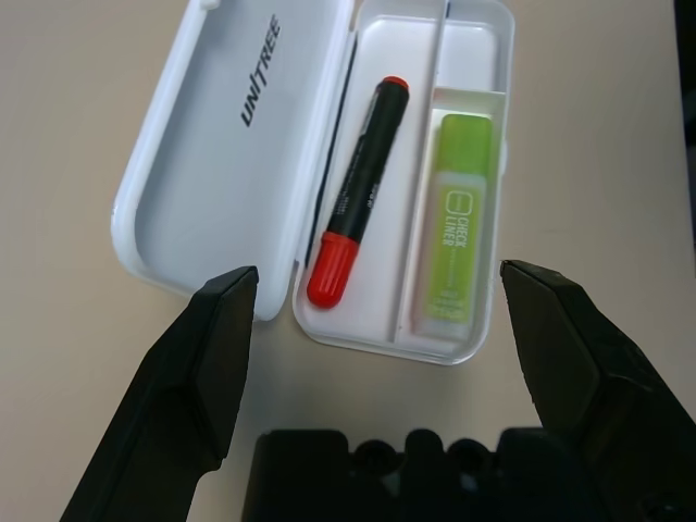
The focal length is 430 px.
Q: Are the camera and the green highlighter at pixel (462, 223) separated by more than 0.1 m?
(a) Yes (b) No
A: a
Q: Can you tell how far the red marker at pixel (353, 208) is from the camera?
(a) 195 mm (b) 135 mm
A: a
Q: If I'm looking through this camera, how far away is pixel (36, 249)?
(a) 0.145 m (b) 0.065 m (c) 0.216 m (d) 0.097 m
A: c
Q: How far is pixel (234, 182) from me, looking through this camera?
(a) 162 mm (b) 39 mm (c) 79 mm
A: a
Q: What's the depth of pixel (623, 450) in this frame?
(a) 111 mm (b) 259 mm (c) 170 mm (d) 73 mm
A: d
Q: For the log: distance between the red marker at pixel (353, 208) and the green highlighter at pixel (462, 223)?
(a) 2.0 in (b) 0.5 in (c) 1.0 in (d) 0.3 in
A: a
